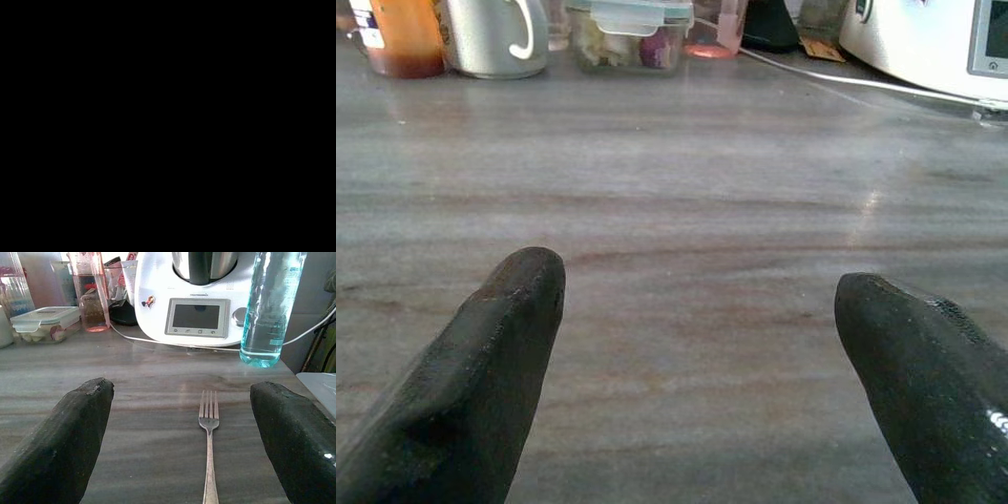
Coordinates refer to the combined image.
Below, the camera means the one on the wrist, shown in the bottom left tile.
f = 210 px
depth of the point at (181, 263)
The z-distance from the camera to the point at (181, 263) is 45.2 cm.

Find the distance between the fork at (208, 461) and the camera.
The fork at (208, 461) appears at a camera distance of 19.0 cm.

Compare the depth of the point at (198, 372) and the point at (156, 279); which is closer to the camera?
Looking at the point at (198, 372) and the point at (156, 279), what sits nearer the lens is the point at (198, 372).

